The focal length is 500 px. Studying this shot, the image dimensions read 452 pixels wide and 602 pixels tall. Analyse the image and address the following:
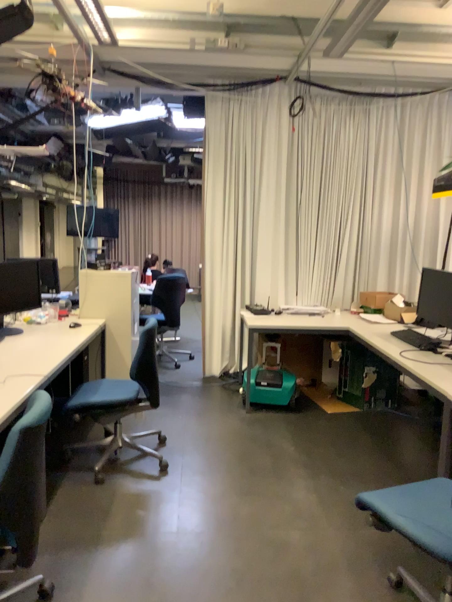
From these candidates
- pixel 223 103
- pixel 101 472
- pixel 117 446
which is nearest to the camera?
pixel 101 472

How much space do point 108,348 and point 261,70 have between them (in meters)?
2.68

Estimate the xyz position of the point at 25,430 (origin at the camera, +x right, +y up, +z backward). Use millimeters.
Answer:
(-655, -427, -1623)

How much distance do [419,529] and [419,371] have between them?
1253 mm

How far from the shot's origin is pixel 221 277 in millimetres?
4836

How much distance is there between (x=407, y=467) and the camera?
10.2ft

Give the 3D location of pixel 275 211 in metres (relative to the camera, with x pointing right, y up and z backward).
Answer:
(0.47, 0.84, -4.80)

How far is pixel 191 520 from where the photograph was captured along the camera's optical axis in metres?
2.52

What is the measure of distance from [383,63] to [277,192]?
1.40m

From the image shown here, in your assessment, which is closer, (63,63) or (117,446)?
(117,446)

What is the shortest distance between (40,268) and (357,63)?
2.97m

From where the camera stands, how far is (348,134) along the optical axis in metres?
4.72

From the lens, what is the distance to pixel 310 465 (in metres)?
3.14

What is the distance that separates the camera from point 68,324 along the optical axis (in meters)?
3.73

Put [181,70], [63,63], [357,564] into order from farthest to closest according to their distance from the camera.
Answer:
1. [181,70]
2. [63,63]
3. [357,564]

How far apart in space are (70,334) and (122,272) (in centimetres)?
85

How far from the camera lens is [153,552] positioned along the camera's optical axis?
2258 mm

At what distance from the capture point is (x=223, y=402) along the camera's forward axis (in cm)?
432

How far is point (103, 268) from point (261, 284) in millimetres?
1531

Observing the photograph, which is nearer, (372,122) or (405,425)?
(405,425)

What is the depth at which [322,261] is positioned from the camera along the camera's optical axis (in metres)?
4.87

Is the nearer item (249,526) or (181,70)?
(249,526)

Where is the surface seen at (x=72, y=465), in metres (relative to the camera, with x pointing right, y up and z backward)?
(-0.93, -1.00, -3.01)
